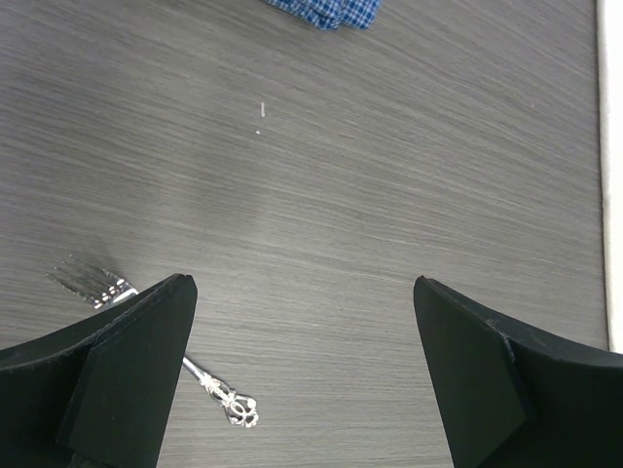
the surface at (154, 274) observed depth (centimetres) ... 28.2
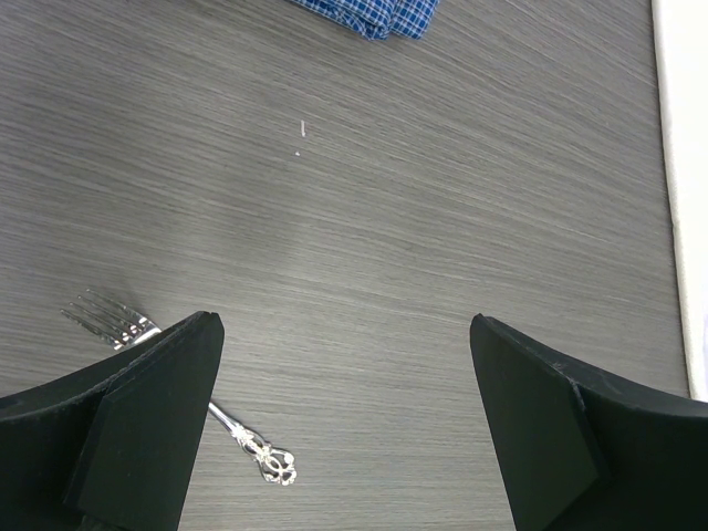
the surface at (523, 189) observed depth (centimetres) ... 37.7
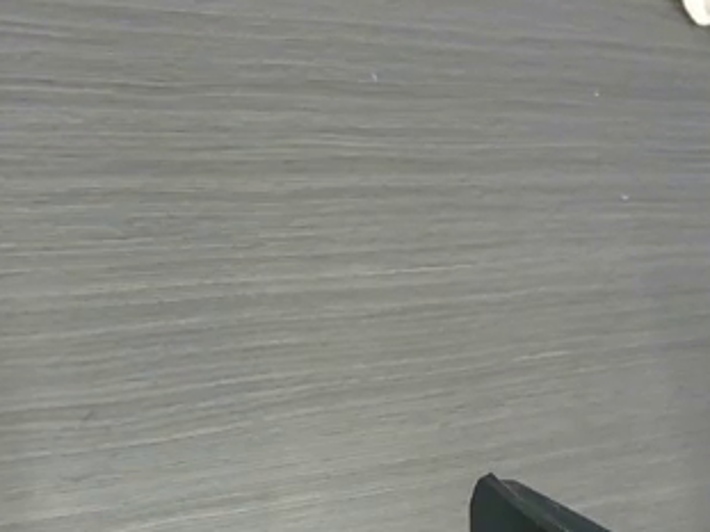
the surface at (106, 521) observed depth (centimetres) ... 35.9
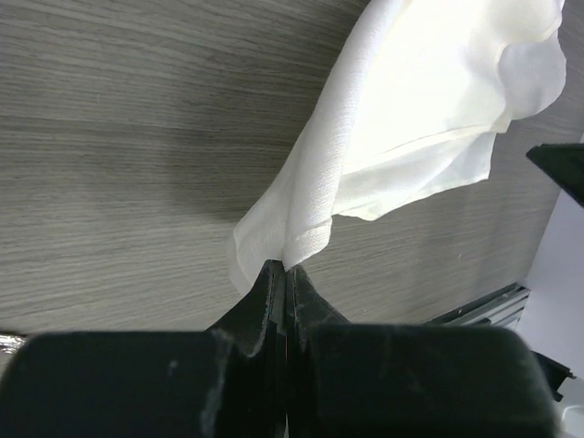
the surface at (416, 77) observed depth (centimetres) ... 31.3
